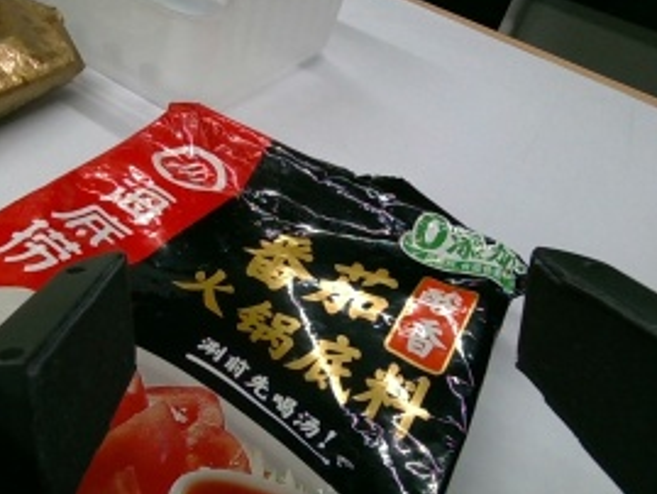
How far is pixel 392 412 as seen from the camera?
13.5cm

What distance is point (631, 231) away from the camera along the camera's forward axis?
26.9 centimetres

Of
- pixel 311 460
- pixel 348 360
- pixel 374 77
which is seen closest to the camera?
pixel 311 460

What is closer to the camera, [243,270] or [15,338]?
[15,338]

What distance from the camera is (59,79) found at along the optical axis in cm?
22.8

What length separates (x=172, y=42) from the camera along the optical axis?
0.720 ft

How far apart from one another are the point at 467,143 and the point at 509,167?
26 millimetres

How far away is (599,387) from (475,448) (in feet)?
0.315

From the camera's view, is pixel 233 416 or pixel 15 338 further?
pixel 233 416

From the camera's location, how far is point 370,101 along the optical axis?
0.304 metres

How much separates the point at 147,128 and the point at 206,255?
65 millimetres

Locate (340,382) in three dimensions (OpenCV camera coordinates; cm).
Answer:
(0.3, 3.5, 13.9)

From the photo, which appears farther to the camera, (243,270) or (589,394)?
(243,270)

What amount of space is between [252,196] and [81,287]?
0.111 meters

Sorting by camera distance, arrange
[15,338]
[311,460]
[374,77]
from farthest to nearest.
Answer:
[374,77]
[311,460]
[15,338]

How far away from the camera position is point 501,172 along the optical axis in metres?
0.282

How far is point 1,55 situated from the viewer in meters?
0.208

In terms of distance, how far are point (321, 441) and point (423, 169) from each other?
0.564 ft

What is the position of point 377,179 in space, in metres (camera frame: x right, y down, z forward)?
(0.018, -0.025, 0.203)

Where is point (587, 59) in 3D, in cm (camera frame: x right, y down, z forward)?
(74.3, -54.1, 159.6)

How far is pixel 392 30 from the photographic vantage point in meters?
0.382

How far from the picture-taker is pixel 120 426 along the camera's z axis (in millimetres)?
106

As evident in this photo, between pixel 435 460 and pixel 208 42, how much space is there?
180 millimetres
